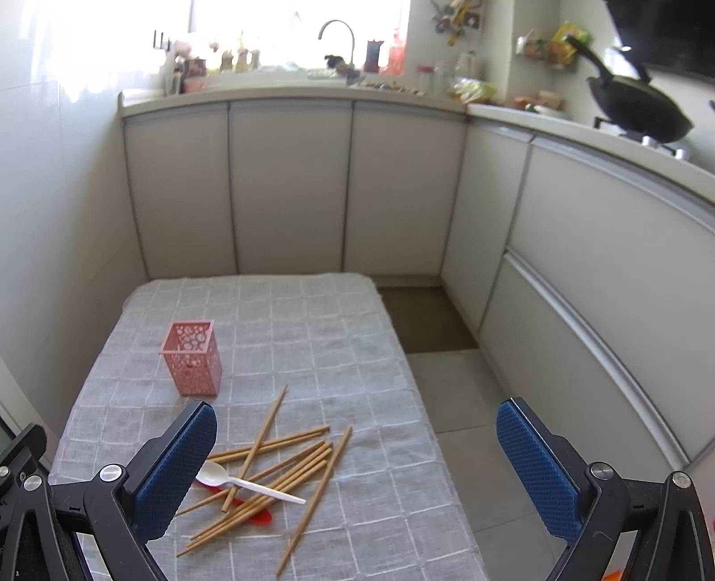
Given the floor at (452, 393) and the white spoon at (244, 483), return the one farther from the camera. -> The floor
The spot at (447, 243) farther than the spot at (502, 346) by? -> 352 mm
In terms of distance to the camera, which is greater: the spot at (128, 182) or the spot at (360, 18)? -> The spot at (360, 18)
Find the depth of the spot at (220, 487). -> 343 mm
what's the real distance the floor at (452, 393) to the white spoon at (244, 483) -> 705 mm
